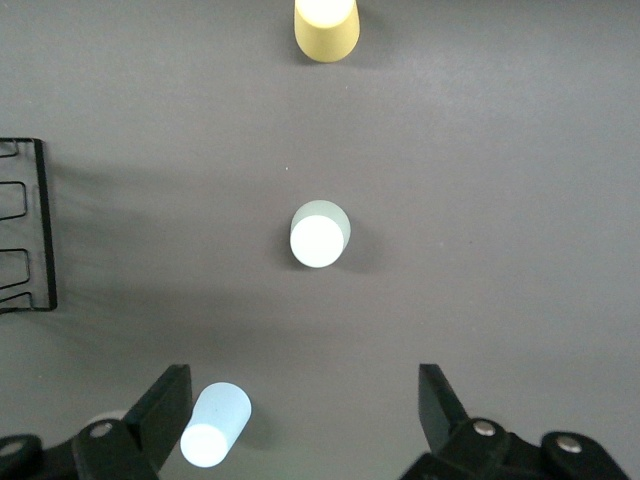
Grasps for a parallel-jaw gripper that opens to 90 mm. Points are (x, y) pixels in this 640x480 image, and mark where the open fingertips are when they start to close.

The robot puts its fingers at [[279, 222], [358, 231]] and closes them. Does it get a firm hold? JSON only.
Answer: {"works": true}

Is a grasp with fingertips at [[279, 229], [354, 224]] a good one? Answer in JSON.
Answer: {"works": true}

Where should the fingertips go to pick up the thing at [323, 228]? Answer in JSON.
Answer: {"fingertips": [[286, 222], [353, 242]]}

